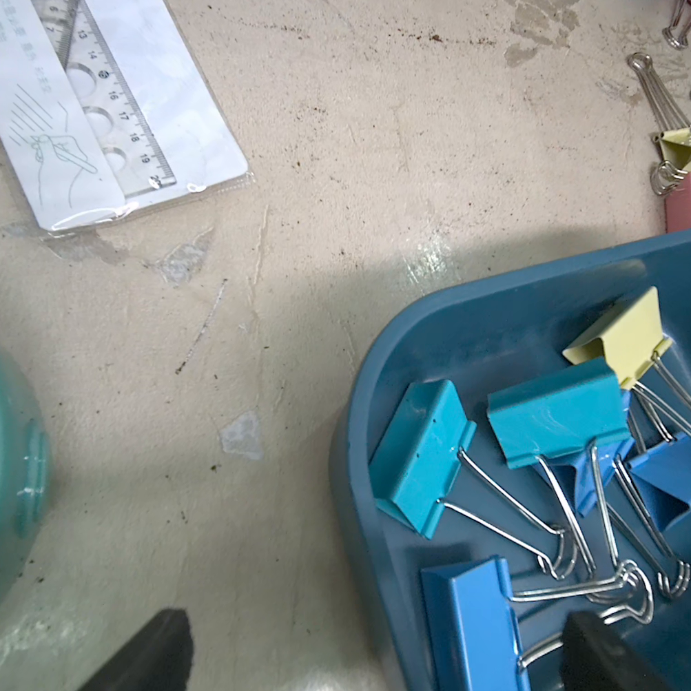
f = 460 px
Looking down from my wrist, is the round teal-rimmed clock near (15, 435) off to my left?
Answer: Yes.
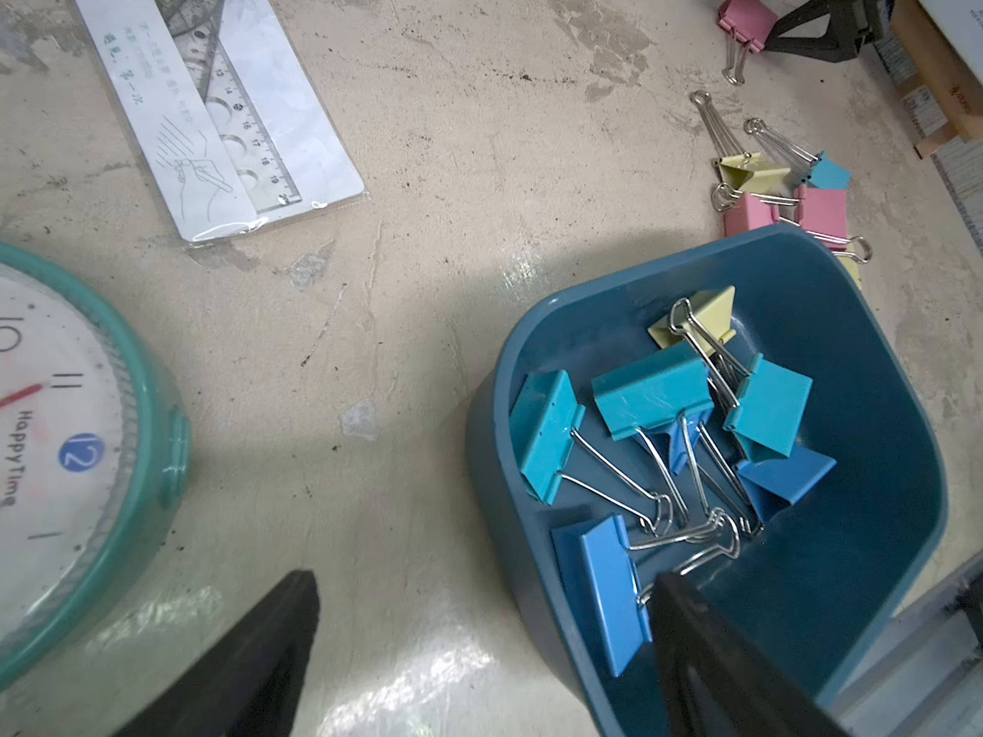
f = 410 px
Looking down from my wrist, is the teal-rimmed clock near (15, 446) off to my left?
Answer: Yes.
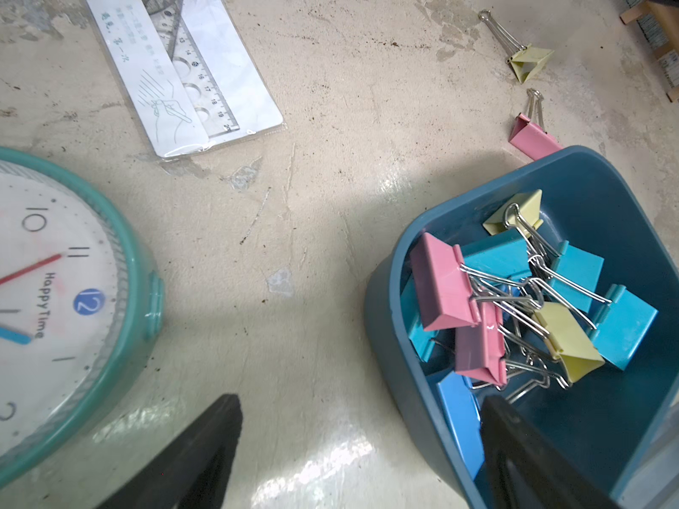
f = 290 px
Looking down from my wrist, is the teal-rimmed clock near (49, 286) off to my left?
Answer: Yes.
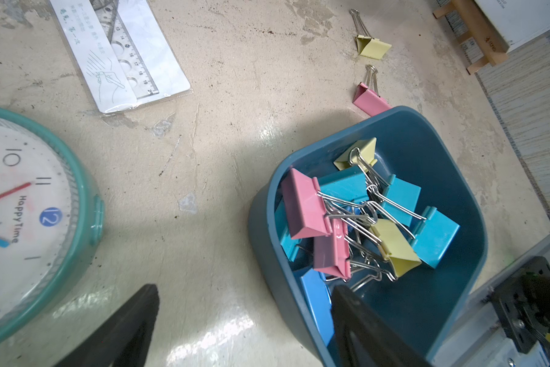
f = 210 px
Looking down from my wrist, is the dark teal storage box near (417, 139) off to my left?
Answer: No.
